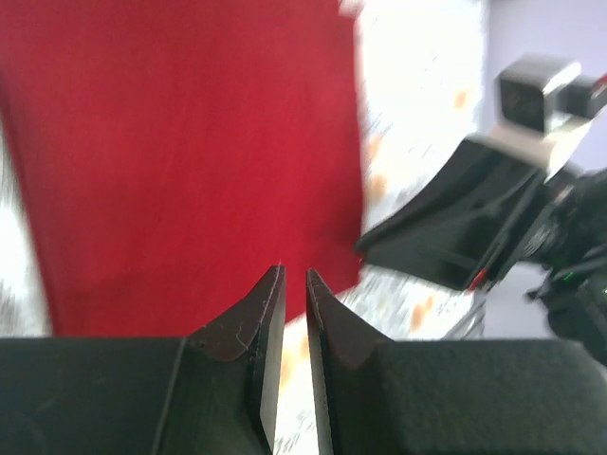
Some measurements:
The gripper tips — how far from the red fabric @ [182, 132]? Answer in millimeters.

About 102 millimeters.

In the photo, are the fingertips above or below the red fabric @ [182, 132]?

Below.

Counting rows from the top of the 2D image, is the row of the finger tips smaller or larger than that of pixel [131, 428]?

Smaller.

